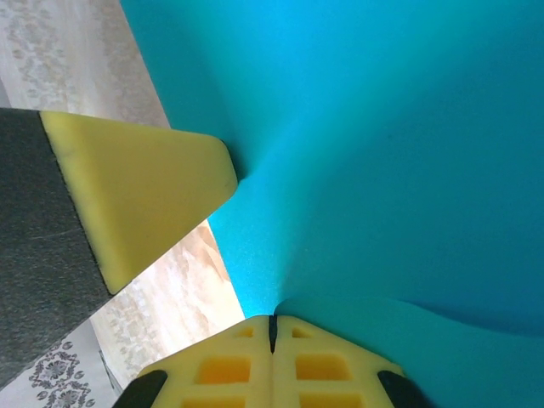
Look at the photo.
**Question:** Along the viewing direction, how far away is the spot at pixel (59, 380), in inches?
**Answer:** around 22 inches

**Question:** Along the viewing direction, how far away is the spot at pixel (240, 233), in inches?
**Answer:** around 4 inches

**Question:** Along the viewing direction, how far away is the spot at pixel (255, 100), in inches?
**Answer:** around 3 inches

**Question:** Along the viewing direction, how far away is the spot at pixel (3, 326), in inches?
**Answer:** around 2 inches

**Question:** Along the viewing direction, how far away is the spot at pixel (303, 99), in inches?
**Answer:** around 3 inches

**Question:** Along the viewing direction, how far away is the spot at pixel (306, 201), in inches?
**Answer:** around 3 inches

